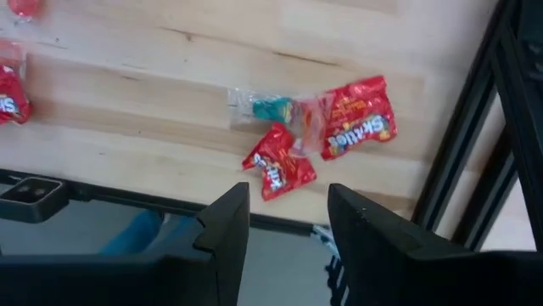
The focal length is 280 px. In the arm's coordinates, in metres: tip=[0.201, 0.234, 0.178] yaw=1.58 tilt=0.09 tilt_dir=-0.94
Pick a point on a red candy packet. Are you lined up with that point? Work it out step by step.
Red candy packet: pixel (289, 171)
Spot straight below the gripper: (294, 96)
Gap right in the image ≈ -0.003 m
Gap up in the image ≈ -0.075 m
Image right, in the arm's axes = (cos(yaw), sin(yaw)) = (cos(1.58), sin(1.58)) = (-0.009, 1.000)
Image up, in the arm's axes = (-sin(yaw), cos(yaw)) = (-1.000, -0.009)
Move = gap right × image right + gap up × image up = -0.003 × (-0.009, 1.000) + (-0.075) × (-1.000, -0.009) = (0.075, -0.002) m
New position = tip + move = (0.201, 0.234) + (0.075, -0.002) = (0.276, 0.232) m
Distance to move = √(0.075² + (-0.002)²) = 0.075 m
Lined up (within 0.02 m)? 0.075 ≥ 0.02, so no
